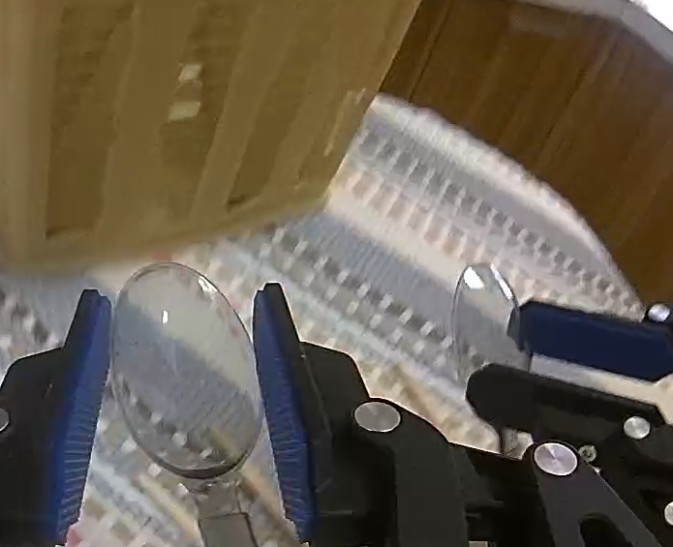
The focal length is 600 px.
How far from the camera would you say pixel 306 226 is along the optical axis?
317 millimetres

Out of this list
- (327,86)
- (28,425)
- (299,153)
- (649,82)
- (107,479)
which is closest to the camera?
(28,425)

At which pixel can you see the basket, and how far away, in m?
(186, 81), 0.197 m

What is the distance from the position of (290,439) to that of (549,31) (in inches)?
34.14

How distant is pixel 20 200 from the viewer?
0.201 metres

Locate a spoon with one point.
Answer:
(188, 377)

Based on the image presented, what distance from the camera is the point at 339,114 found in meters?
0.276

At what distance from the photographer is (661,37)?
0.825 metres

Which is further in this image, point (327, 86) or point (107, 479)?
point (327, 86)

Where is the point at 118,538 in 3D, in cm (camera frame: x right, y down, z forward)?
(-6.8, 9.5, 18.2)

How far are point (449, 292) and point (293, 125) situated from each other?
0.132 metres

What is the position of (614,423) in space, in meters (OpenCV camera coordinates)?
(0.072, 0.040, 0.137)

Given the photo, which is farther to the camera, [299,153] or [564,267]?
[564,267]

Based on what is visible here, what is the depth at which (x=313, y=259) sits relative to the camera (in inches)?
11.94

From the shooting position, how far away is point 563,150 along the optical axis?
1.061m

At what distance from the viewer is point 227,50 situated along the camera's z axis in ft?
0.643

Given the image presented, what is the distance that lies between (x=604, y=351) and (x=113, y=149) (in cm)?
18.4

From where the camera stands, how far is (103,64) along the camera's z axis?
6.71 inches
